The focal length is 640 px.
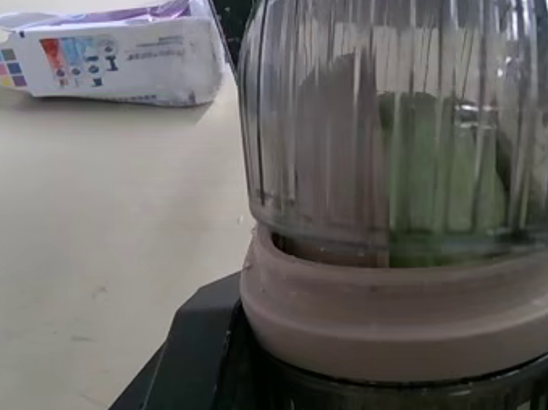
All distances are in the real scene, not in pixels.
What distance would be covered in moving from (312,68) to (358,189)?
0.041ft

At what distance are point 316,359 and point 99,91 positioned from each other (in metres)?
0.343

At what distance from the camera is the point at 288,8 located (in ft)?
0.217

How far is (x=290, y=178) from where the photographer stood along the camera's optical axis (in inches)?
2.49

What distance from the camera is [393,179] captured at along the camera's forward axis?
5.9 cm

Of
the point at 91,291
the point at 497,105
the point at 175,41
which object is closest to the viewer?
the point at 497,105

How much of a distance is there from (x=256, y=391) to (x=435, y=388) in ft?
0.075

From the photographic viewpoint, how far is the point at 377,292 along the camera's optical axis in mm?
61

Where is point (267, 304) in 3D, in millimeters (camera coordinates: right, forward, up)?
(-1, 68, -11)

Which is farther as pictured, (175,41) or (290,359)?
(175,41)

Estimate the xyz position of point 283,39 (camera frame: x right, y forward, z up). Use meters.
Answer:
(0.001, 0.065, 0.017)

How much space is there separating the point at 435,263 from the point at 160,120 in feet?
1.021

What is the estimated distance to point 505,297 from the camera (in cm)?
6.2

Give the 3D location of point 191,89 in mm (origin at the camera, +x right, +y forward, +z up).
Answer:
(-46, 369, 66)

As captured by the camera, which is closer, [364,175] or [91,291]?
[364,175]

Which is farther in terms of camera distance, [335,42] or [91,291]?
[91,291]

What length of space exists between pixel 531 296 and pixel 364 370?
0.74 inches

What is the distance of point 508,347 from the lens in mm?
62

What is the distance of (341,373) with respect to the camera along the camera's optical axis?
6.4cm

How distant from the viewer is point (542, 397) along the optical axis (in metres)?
0.068

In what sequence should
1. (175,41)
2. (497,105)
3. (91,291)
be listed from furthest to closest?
(175,41), (91,291), (497,105)

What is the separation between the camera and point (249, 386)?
0.234ft
